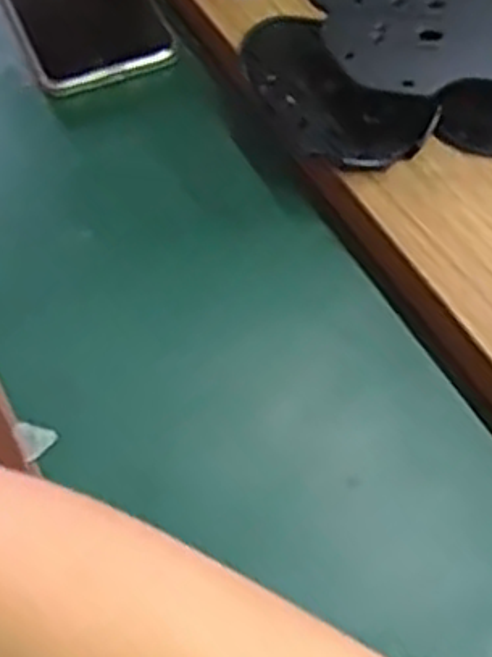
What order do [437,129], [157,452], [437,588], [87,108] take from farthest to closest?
[87,108] → [437,129] → [157,452] → [437,588]

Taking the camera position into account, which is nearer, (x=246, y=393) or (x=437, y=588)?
(x=437, y=588)

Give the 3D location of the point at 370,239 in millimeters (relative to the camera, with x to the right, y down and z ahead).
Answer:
(57, -41, 468)

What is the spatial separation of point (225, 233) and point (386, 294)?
0.086 m

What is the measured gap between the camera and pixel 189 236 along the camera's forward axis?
19.58 inches

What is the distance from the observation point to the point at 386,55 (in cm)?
48.2

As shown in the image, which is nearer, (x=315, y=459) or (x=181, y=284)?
(x=315, y=459)

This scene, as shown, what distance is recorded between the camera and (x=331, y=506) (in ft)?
1.386

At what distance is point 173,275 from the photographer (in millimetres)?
487

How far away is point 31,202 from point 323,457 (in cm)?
19.8

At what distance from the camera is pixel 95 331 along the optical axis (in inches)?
18.50

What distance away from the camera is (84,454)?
0.437 meters

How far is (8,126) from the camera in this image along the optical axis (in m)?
0.537

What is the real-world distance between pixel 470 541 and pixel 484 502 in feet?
0.054

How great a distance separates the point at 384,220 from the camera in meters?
0.470

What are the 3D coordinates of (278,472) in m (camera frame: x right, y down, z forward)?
(0.013, 0.059, 0.433)

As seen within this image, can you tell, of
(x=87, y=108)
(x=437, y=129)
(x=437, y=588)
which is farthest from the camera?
(x=87, y=108)

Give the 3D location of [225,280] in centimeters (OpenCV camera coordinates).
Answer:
(-1.0, -2.3, 48.2)

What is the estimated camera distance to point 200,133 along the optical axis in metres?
0.518

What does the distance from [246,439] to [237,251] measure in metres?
0.095

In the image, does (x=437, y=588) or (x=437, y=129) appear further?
(x=437, y=129)

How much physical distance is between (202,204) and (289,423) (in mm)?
124

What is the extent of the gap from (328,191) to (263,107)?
0.060 m
